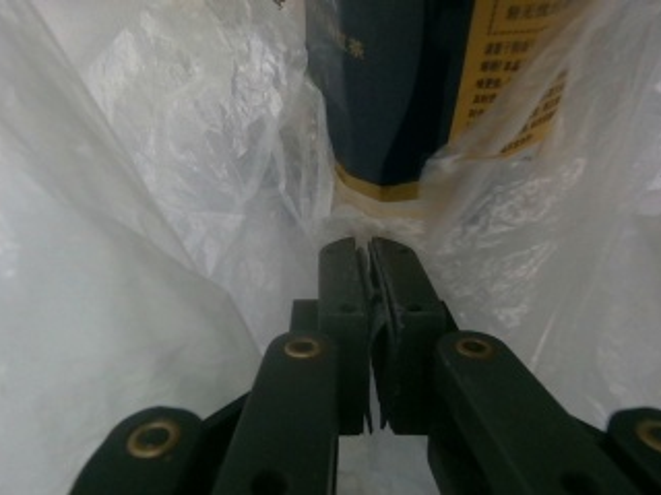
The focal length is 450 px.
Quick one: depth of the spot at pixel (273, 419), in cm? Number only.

5.5

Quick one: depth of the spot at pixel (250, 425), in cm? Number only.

5.4

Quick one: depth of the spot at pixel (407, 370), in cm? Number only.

7.7

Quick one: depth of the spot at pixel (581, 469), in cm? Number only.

4.8

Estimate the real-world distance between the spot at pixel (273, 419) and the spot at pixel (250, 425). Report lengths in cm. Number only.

0.3

